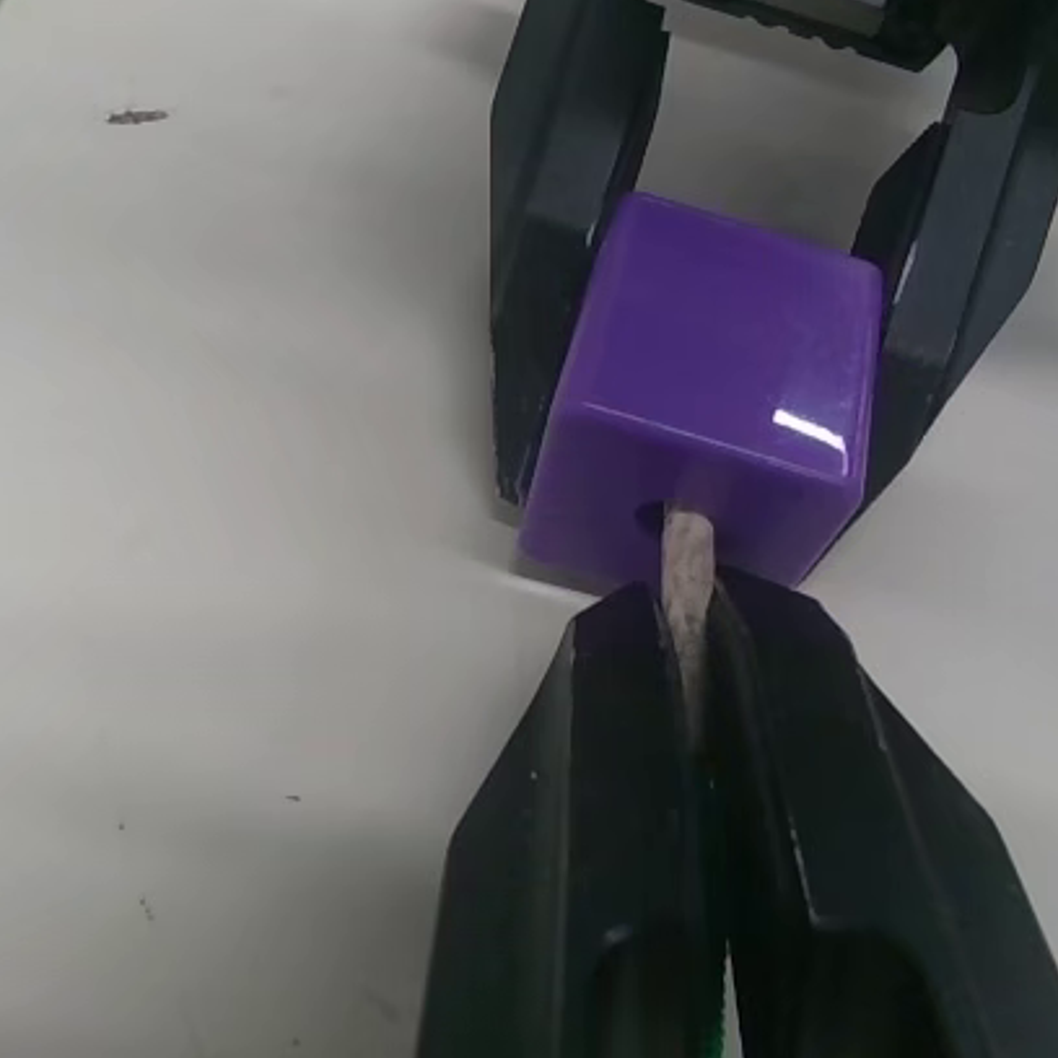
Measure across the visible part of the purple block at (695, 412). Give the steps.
Real size ≈ 2.8 cm
Edges: (562, 373), (868, 463)
Apparent size = √((868 - 562)² + (463 - 373)²) = 319 px
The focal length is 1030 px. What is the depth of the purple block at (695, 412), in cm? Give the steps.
Depth = focal length · real size / apparent size = 1030 · 2.8 / 319 = 9.0 cm
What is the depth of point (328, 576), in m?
0.104
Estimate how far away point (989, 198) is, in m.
0.102
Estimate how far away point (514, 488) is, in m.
0.105
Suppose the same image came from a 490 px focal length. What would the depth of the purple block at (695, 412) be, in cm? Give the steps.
Depth = focal length · real size / apparent size = 490 · 2.8 / 319 = 4.3 cm
